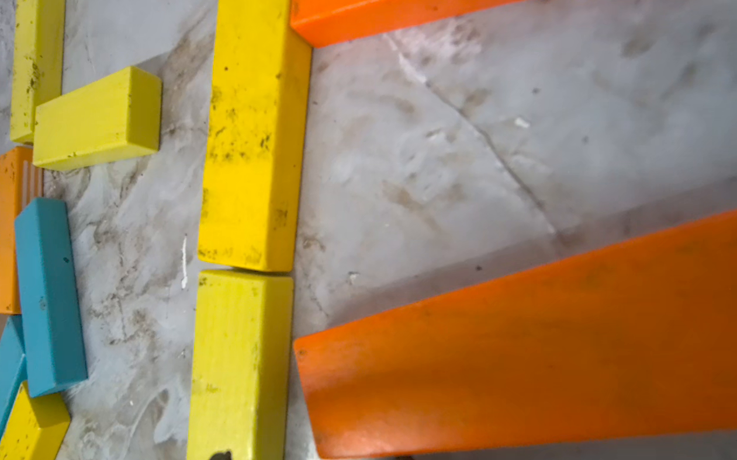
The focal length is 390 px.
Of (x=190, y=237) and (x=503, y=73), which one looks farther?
(x=190, y=237)

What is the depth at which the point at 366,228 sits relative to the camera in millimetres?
108

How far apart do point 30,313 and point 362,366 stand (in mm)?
184

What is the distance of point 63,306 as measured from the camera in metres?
0.17

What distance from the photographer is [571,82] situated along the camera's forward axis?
0.09 metres

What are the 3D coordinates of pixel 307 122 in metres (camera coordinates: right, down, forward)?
(-0.020, -0.030, 0.120)

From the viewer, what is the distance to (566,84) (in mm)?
91

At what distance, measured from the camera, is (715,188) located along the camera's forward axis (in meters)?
0.08

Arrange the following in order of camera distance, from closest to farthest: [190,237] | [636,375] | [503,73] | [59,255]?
[636,375] → [503,73] → [190,237] → [59,255]

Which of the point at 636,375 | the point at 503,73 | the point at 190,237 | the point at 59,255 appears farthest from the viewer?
the point at 59,255

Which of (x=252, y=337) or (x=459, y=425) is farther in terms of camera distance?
(x=252, y=337)

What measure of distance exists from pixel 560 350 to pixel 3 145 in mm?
333

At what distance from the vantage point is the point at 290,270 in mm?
116

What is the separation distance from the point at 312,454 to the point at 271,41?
11.0 cm

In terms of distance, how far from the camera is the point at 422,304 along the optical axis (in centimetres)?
8.4

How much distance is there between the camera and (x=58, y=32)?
199 mm

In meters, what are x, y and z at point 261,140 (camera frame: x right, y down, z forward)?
(-0.031, -0.023, 0.109)

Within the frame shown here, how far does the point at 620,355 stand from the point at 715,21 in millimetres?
59

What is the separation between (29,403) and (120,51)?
0.17 meters

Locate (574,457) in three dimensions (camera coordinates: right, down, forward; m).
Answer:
(0.040, 0.043, 0.083)

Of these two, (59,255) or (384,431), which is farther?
(59,255)

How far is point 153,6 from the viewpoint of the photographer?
0.538 feet

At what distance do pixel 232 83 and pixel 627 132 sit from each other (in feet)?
0.32
